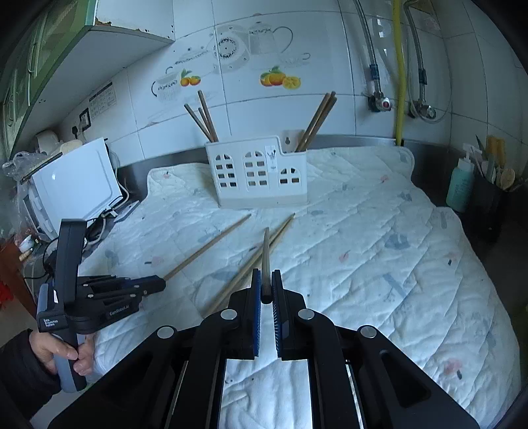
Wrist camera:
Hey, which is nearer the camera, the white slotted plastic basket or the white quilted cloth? The white quilted cloth
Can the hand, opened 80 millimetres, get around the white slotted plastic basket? No
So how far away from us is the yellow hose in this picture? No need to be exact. 327 millimetres
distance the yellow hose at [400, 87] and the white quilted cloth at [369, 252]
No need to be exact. 428 millimetres
